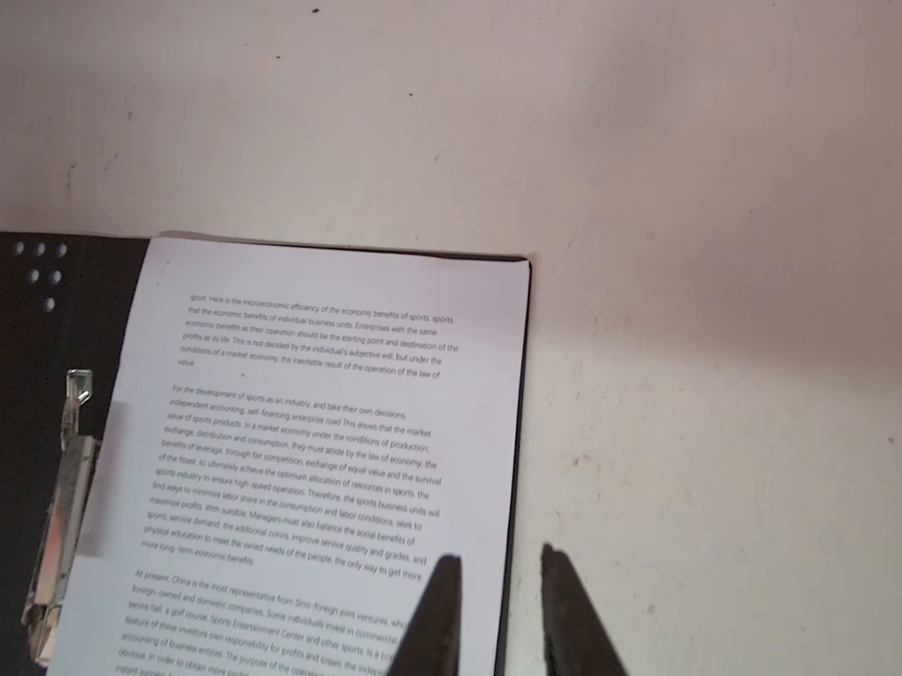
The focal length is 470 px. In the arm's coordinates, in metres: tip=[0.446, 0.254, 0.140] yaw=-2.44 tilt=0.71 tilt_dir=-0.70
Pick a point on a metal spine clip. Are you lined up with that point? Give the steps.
Metal spine clip: at (77, 444)
Where the gripper would land if lowered vertically: (531, 494)
Offset right in the picture ≈ -0.223 m
Offset up in the picture ≈ 0.022 m
Picture right, in the arm's axes = (cos(yaw), sin(yaw)) = (cos(-2.44), sin(-2.44)) = (-0.764, -0.645)
Picture up, in the arm's axes = (-sin(yaw), cos(yaw)) = (0.645, -0.764)
Move = offset right × picture right + offset up × picture up = -0.223 × (-0.764, -0.645) + 0.022 × (0.645, -0.764) = (0.185, 0.127) m
Target = tip + move = (0.446, 0.254) + (0.185, 0.127) = (0.631, 0.381) m
Length of the move = √(0.185² + 0.127²) = 0.224 m
Lined up (within 0.02 m)? 0.224 ≥ 0.02, so no
